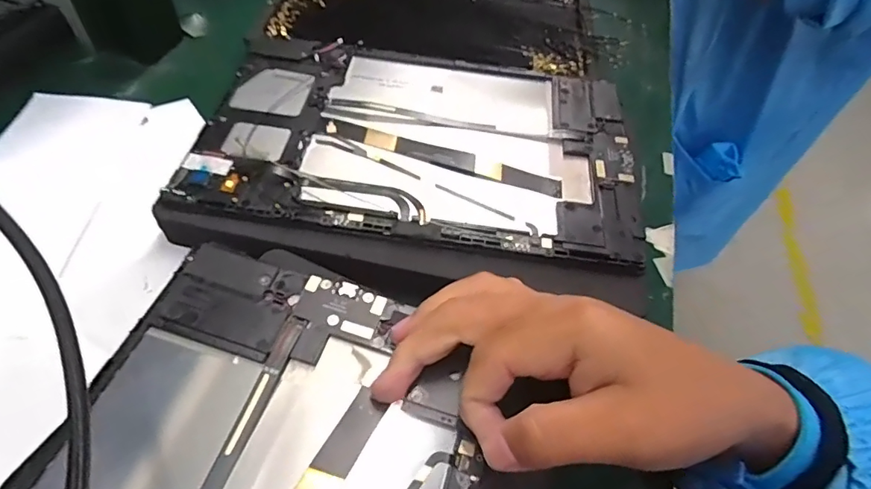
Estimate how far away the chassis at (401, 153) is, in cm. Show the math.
Opposite edges: (163, 190), (644, 255)
True size ≈ 28.0 cm
Size in pixels = √((644 - 163)² + (255 - 190)²) = 485 px
Focal length ≈ 490 px
Depth = focal length · true size / size in pixels = 490 · 28.0 / 485 = 28.3 cm
